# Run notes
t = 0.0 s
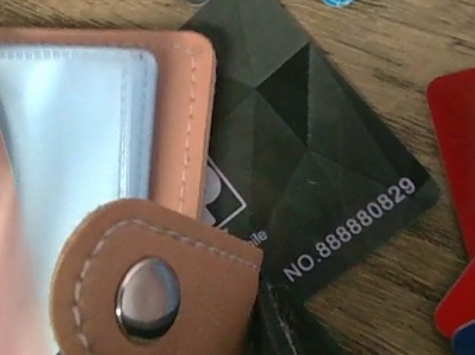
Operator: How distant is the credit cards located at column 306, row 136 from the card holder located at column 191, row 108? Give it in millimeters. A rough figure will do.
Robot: 21 millimetres
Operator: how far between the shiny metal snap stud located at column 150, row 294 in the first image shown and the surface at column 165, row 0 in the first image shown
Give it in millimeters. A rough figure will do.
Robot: 63 millimetres
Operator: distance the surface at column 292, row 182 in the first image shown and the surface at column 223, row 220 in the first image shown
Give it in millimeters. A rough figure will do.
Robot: 15 millimetres
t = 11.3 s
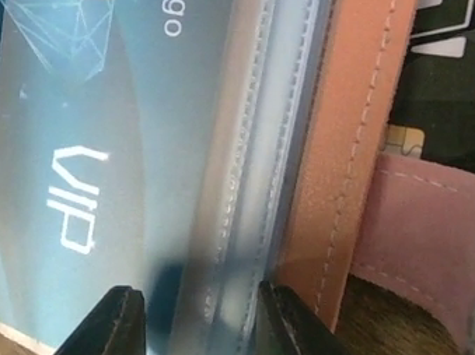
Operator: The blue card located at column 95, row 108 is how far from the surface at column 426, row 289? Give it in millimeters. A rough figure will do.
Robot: 63 millimetres
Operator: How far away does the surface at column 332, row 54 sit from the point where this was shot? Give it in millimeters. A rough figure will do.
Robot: 85 millimetres
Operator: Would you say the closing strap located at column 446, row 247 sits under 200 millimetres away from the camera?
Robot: yes
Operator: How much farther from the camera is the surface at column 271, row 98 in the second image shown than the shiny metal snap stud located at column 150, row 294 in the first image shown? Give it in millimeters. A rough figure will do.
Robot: 23 millimetres
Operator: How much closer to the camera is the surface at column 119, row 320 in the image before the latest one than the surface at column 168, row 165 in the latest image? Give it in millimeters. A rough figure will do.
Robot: 32 millimetres
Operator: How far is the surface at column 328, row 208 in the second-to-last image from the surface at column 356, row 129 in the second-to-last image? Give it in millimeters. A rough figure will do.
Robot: 15 millimetres
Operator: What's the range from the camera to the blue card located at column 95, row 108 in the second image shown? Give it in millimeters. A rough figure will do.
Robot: 97 millimetres
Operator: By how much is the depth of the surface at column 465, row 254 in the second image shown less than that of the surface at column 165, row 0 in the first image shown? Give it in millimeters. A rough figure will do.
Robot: 21 millimetres
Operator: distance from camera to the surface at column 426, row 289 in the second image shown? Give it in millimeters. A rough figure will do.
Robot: 88 millimetres
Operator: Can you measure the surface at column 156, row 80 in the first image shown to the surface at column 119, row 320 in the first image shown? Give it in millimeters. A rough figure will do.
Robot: 47 millimetres
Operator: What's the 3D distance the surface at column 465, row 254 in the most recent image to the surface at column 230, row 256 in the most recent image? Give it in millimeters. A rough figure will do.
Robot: 36 millimetres
